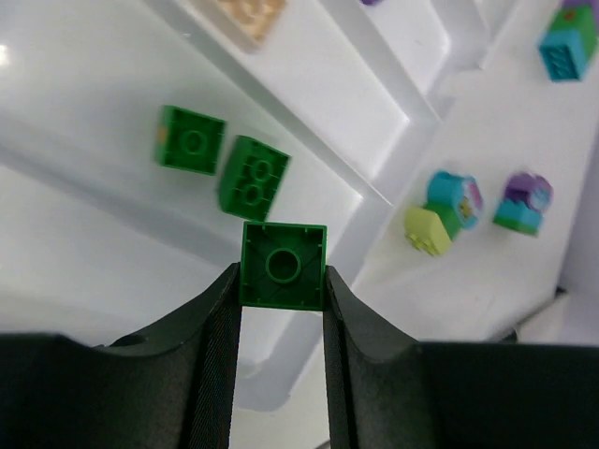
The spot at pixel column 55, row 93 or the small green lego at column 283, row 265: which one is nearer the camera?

Going with the small green lego at column 283, row 265.

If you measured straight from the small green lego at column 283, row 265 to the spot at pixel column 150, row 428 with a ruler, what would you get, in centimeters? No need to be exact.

They're about 9 centimeters apart.

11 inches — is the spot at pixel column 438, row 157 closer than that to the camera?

Nope.

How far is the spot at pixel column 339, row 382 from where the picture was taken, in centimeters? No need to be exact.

Around 9 centimeters.

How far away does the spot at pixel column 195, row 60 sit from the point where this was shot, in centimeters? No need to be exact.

It's roughly 21 centimeters from the lens.

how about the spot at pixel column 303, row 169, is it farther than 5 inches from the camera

Yep.

